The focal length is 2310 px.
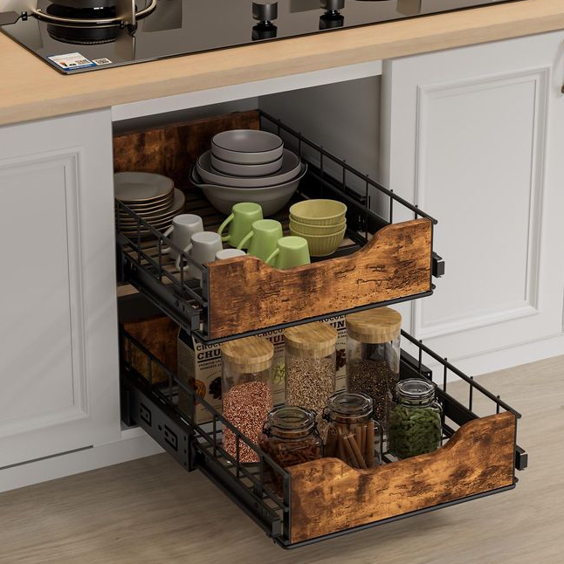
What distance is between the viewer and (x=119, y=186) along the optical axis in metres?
4.63

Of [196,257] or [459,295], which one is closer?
[196,257]

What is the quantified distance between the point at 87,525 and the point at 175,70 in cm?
85

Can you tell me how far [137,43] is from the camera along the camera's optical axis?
434 centimetres

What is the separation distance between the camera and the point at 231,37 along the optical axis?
4366mm

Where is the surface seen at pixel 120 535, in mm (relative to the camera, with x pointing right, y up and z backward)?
(-295, -462, -4210)

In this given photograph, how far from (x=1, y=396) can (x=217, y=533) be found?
0.47 m

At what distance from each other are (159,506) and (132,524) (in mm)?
103

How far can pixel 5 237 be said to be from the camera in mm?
4017

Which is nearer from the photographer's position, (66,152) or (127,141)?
(66,152)

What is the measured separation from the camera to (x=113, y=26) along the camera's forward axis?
4.48m

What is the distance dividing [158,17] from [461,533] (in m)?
1.20

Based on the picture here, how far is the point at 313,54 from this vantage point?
4223mm

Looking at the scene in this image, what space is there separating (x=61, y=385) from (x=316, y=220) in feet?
1.88

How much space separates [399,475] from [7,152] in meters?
0.86

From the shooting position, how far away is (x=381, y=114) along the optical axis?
448 cm

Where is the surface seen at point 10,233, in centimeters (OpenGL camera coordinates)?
(-47, 8, -402)

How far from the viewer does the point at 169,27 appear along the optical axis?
4475 mm

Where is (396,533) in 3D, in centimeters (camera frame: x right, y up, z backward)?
(21, -46, -419)

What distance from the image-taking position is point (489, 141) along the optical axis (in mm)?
4662

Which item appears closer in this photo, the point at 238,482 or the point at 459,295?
the point at 238,482
